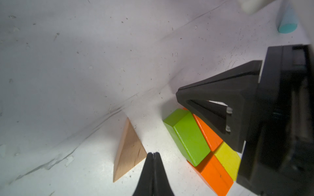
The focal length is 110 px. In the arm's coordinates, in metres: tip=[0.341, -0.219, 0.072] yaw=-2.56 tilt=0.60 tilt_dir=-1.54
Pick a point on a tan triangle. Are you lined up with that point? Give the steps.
Tan triangle: pixel (129, 148)
Where the gripper would land, going straight down: (140, 139)
Gap right in the picture ≈ -0.018 m
Gap up in the picture ≈ 0.001 m
Picture right, in the arm's axes = (cos(yaw), sin(yaw)) = (cos(-2.56), sin(-2.56)) = (-0.836, -0.549)
Picture up, in the arm's axes = (-sin(yaw), cos(yaw)) = (0.549, -0.836)
Move = gap right · picture right + gap up · picture up = -0.018 · (-0.836, -0.549) + 0.001 · (0.549, -0.836) = (0.016, 0.009) m
Goal = tip + move = (0.341, -0.219) + (0.016, 0.009) = (0.357, -0.210) m
Distance to move = √(0.016² + 0.009²) = 0.018 m
Lined up (within 0.02 m)? 0.018 < 0.02, so yes
